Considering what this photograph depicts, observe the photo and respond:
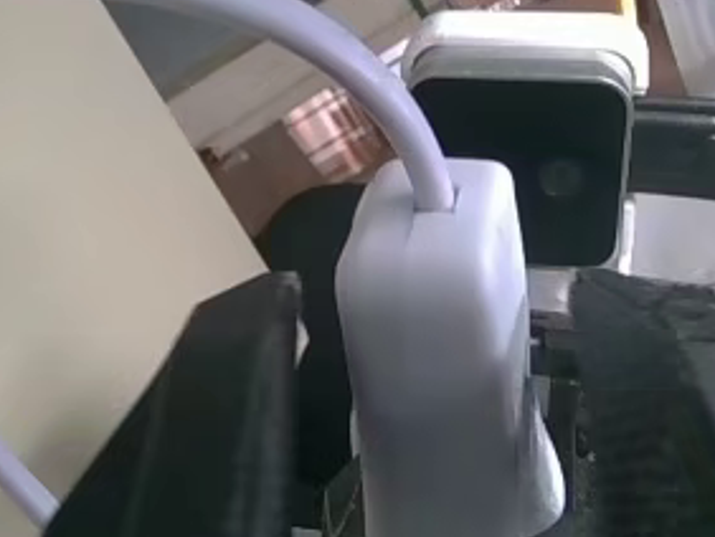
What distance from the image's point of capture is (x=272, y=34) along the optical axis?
0.079 meters

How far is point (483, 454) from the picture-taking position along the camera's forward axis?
0.096 meters

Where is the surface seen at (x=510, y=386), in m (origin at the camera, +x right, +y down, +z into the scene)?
(0.014, 0.011, 0.093)

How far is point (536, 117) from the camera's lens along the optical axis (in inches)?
6.91

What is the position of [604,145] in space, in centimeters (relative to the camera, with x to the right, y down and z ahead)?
(4.3, -2.2, 17.5)

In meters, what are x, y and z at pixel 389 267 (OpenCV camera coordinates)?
(0.003, 0.000, 0.087)

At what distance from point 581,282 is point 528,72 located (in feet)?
0.317

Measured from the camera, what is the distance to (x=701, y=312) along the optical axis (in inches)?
3.20

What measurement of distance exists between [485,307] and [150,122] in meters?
0.532

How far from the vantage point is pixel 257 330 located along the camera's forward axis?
8.2 centimetres

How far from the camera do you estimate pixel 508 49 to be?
0.580ft

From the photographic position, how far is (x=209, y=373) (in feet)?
0.255

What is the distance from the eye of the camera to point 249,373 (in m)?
0.077

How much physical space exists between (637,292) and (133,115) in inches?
19.99

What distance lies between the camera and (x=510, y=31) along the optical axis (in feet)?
0.599
